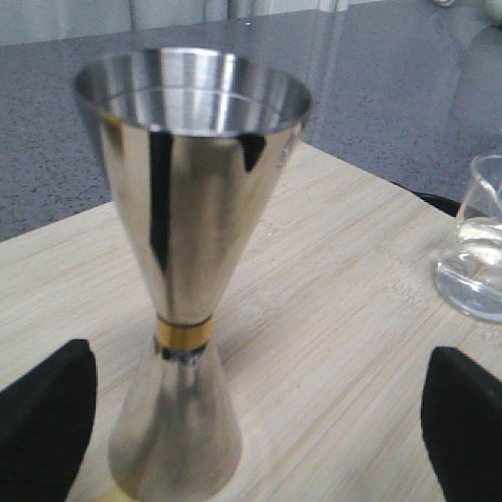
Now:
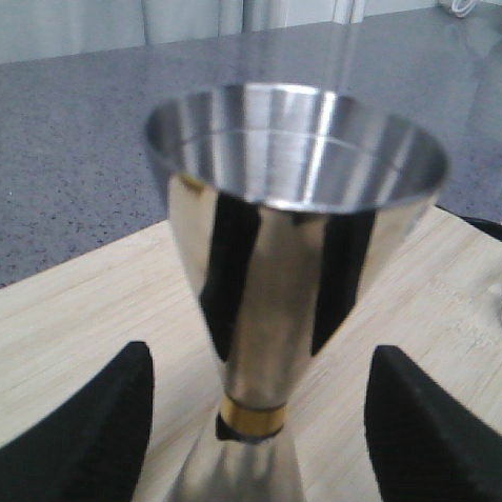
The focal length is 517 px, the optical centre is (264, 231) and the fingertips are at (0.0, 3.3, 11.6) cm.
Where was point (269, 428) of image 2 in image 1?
[196, 343]
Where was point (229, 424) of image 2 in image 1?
[162, 342]
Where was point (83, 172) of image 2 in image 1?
[64, 149]
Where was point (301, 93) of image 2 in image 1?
[207, 55]
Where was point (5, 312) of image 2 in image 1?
out of view
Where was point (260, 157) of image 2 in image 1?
[177, 111]
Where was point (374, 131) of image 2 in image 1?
[259, 83]
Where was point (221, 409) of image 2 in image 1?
[155, 330]
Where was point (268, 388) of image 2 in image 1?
[190, 304]
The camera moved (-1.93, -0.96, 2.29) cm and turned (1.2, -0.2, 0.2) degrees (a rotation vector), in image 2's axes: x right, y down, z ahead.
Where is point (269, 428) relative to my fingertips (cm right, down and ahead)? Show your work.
Match in image 1: (196, 343)
Lens distortion: small
Corrected for the turn = (196, 343) rotated by (-1.2, 0.2, -0.2) degrees = (198, 355)
Parallax in y = 355 - 428 = -73 px
Pixels from centre = 355 - 231 = 124 px
Depth = (focal length * move down - pixels from centre * move ahead) / parallax = (517 * (-0.96) - 124 * 2.29) / (-73) = (-496.32 - 283.96) / (-73) = -780.28 / (-73) = 10.7 cm
Right of the camera = (x - centre x) * depth / focal length = (269 - 264) * 10.7 / 517 = 0.1 cm
Down from the camera = (y - centre y) * depth / focal length = (428 - 231) * 10.7 / 517 = 4.1 cm
From the fingertips = (right, down, depth) - fingertips = (0.1, 4.1, 10.7) - (0.0, 3.3, 11.6) = (0.1, 0.8, -0.9) cm
Is that point where the fingertips would close? yes
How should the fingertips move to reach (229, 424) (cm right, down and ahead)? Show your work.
Match in image 1: (162, 342)
Lens distortion: small
Corrected for the turn = (162, 342) rotated by (-1.2, 0.2, -0.2) degrees = (164, 354)
Parallax in y = 354 - 424 = -70 px
Pixels from centre = 354 - 231 = 123 px
Depth = (focal length * move down - pixels from centre * move ahead) / parallax = (517 * (-0.96) - 123 * 2.29) / (-70) = (-496.32 - 281.67) / (-70) = -777.99 / (-70) = 11.1 cm
Right of the camera = (x - centre x) * depth / focal length = (229 - 264) * 11.1 / 517 = -0.8 cm
Down from the camera = (y - centre y) * depth / focal length = (424 - 231) * 11.1 / 517 = 4.1 cm
From the fingertips = (right, down, depth) - fingertips = (-0.8, 4.1, 11.1) - (0.0, 3.3, 11.6) = (-0.8, 0.8, -0.5) cm
Is that point where the fingertips would close? yes
